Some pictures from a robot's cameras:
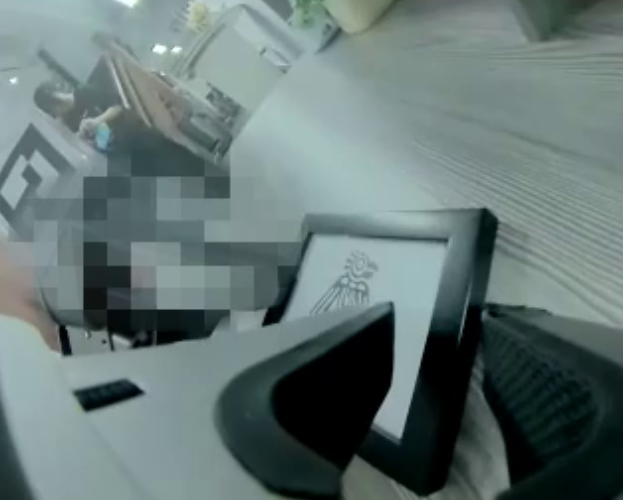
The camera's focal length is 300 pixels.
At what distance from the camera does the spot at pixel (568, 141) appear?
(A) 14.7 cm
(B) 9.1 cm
B
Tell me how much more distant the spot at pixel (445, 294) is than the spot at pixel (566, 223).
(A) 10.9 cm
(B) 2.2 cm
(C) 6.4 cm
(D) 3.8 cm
D
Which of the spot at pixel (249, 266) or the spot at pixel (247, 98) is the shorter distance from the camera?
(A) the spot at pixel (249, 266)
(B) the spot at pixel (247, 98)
A
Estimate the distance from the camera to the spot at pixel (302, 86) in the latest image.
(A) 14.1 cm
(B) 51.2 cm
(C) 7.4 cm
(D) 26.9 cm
B
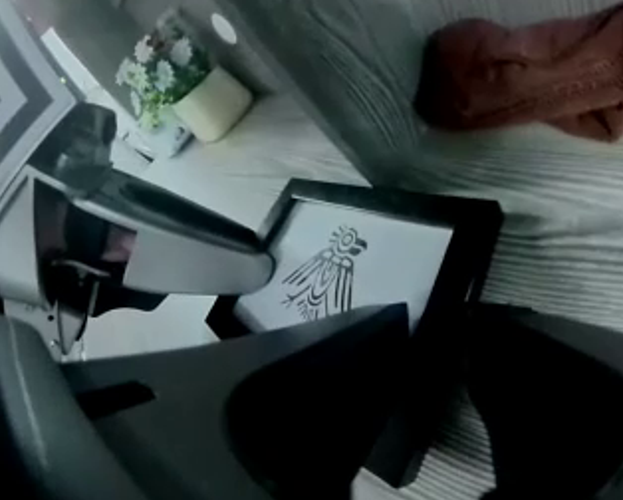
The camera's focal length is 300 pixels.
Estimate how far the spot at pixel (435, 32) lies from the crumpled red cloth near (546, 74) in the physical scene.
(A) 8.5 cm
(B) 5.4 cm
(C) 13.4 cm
A
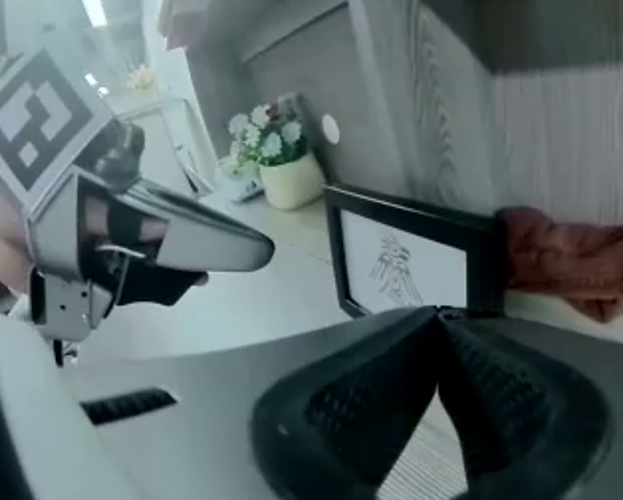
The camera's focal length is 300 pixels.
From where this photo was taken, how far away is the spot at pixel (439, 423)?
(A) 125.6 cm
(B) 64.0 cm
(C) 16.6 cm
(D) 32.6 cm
C
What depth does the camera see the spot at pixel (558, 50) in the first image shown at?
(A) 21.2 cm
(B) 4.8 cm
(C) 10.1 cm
C
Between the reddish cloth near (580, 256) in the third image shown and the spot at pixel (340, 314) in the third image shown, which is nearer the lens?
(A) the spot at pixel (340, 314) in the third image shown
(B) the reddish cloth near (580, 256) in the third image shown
B
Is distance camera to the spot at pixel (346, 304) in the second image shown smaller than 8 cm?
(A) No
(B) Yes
A
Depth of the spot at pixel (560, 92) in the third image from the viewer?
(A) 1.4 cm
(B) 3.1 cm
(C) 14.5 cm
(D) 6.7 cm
C
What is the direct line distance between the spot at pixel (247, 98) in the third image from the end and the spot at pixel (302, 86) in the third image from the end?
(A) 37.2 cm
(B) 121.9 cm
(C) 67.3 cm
B
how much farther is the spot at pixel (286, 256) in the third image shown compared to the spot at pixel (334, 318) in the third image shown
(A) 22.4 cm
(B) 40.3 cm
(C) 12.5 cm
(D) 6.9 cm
C
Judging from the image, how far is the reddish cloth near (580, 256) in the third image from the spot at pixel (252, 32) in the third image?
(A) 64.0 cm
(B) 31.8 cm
A
